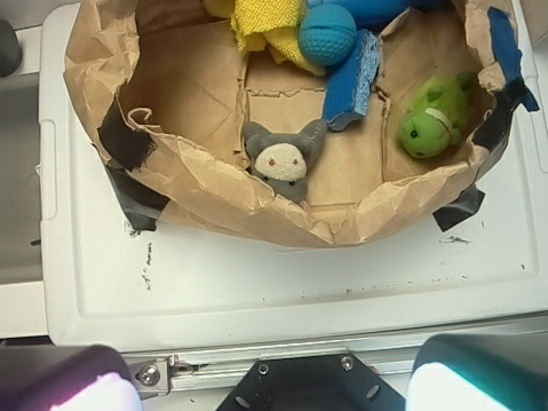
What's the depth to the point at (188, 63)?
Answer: 0.307 m
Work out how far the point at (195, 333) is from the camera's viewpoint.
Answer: 0.277 m
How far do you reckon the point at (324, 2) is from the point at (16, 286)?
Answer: 0.329 m
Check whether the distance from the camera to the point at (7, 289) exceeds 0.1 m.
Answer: yep
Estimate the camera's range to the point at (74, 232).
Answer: 0.290 m
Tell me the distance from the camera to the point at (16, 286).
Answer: 0.289 m
